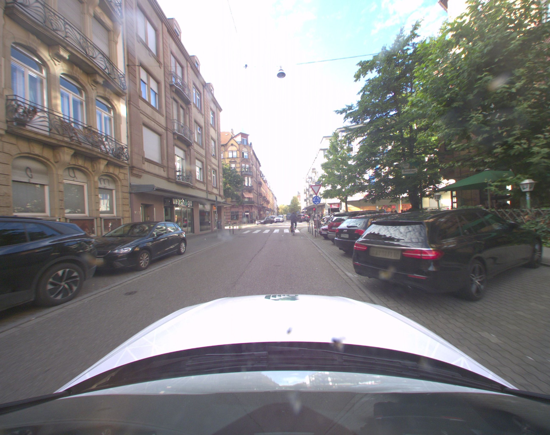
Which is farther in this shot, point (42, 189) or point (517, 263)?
point (42, 189)

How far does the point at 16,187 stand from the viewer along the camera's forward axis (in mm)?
6461

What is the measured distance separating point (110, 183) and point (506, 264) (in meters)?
14.3

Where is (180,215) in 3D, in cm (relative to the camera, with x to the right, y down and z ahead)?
(-757, -6, 1583)

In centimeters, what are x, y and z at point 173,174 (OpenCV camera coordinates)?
(-762, -293, 1483)

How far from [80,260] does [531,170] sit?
13.0m

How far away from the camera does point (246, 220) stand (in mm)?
47817

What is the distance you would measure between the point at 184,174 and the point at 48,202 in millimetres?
10388

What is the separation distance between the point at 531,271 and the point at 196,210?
1909cm

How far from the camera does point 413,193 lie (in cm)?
1361

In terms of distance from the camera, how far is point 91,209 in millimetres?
8842

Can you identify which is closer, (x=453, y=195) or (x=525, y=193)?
(x=525, y=193)

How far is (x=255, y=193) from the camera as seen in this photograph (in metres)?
55.2

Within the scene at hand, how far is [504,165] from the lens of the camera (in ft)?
26.8

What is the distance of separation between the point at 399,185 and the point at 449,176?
223 inches

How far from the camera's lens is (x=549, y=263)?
4652 millimetres

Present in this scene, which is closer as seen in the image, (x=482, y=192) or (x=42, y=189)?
(x=42, y=189)

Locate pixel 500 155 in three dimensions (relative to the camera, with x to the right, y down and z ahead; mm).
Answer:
(7910, -2143, 7344)

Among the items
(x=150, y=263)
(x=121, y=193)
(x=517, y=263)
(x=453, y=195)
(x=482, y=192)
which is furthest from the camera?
(x=453, y=195)

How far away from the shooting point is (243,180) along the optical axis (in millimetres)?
43747

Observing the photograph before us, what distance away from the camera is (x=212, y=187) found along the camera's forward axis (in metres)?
22.8

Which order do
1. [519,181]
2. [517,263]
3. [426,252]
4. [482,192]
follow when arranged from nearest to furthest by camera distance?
[426,252] → [517,263] → [519,181] → [482,192]

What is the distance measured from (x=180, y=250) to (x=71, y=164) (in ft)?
17.0
